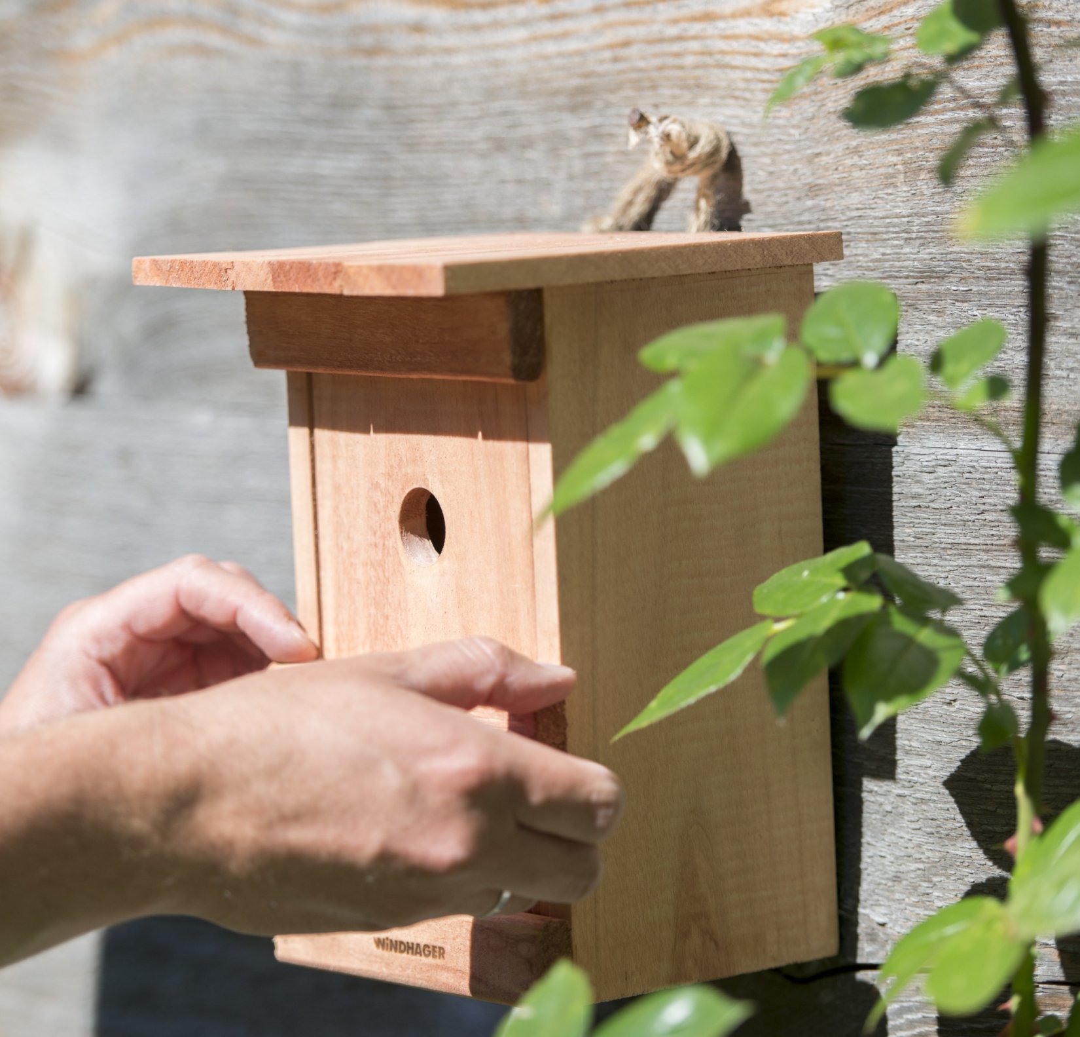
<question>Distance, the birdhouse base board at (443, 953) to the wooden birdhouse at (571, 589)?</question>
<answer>0.133 m</answer>
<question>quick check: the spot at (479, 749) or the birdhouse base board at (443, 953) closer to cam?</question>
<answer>the spot at (479, 749)</answer>
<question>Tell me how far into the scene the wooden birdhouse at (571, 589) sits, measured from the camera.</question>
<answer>0.643 m</answer>
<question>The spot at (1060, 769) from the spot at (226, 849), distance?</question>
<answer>0.294 m</answer>
